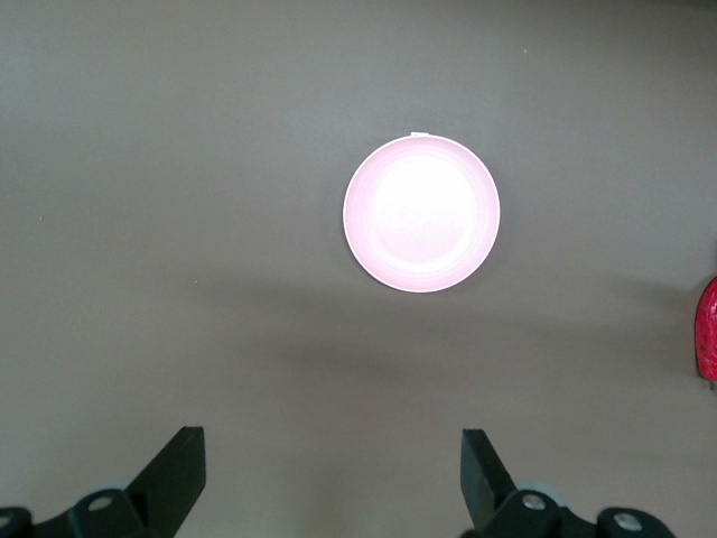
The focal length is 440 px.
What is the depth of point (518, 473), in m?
0.62
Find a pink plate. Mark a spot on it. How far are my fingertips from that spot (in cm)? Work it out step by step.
Where the fingertips would meet: at (334, 438), depth: about 16.4 cm
Pink plate: at (421, 212), depth: about 56.5 cm
Ahead = object depth - fingertip depth = 56.5 - 16.4 = 40.1 cm
Right of the fingertips: about 8.8 cm
Down from the fingertips: about -14.2 cm
Distance = sqrt(ahead^2 + right^2 + down^2) = sqrt(40.1^2 + 8.8^2 + (-14.2)^2) = 43.4 cm
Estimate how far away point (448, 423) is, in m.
0.61
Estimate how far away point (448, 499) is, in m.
0.63
